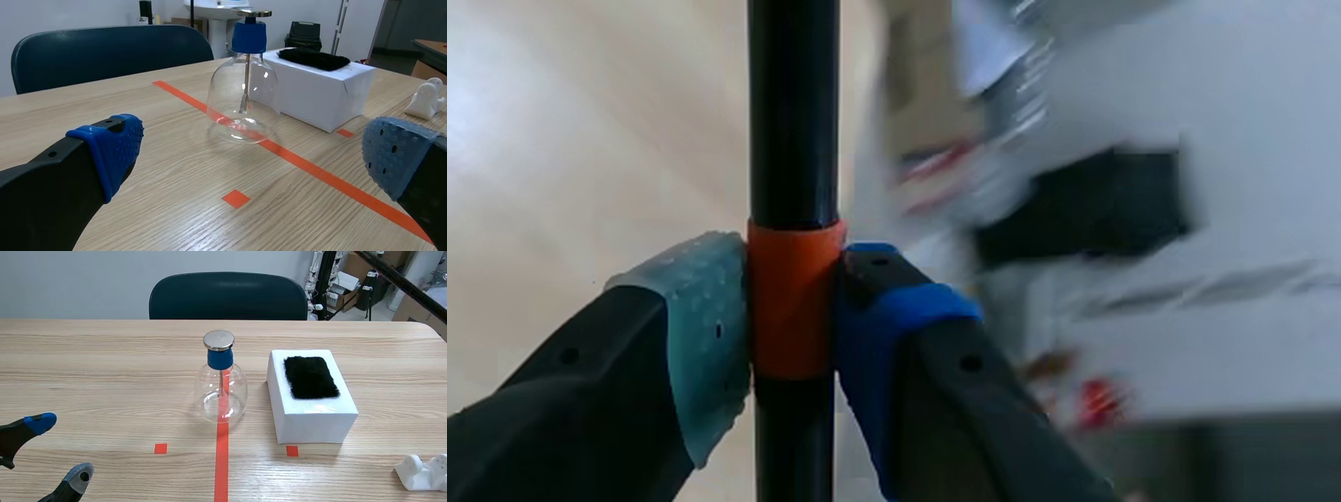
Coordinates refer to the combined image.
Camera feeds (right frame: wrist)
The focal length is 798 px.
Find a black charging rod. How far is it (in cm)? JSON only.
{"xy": [790, 8], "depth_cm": 10.0}
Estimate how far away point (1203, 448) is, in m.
4.331
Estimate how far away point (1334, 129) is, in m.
2.033
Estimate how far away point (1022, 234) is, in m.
2.249
